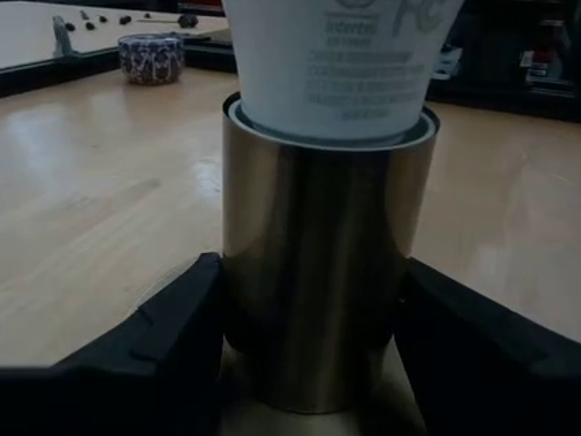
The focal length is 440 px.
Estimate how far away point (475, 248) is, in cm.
18.2
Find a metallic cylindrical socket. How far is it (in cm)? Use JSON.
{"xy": [322, 201], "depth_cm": 7.4}
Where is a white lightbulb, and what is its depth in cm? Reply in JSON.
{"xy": [342, 14], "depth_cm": 6.0}
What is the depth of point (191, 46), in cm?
48.4
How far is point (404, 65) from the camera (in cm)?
6.6
